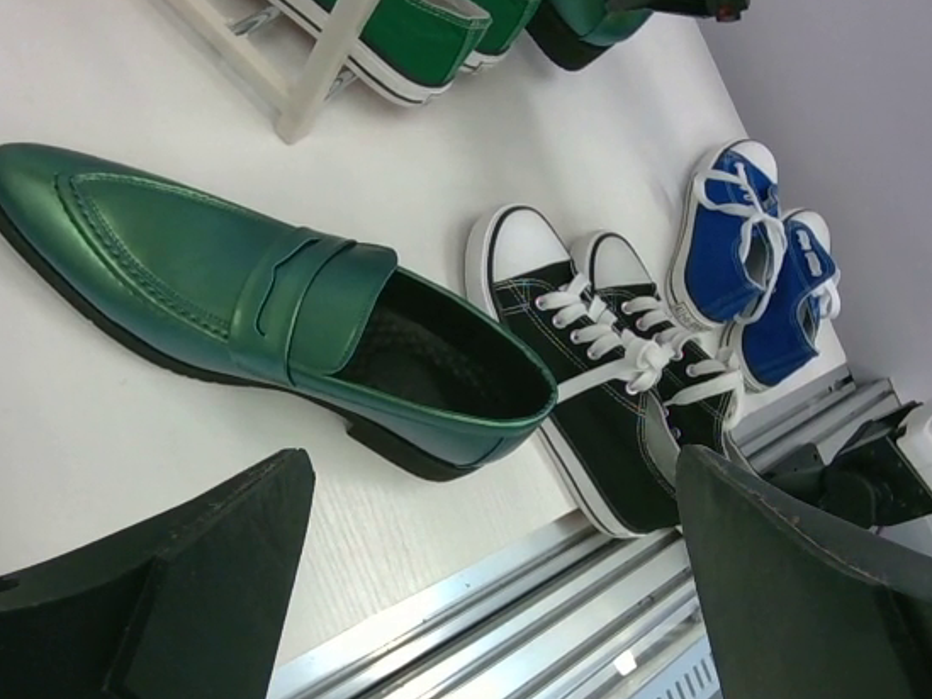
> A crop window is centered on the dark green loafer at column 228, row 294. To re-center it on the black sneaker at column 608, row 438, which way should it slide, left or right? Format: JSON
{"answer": "right"}
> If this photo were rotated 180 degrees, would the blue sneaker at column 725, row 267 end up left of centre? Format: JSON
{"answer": "yes"}
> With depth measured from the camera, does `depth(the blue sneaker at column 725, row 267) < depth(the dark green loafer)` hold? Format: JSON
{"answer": "no"}
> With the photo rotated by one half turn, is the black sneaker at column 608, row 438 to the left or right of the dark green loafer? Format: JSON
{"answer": "left"}
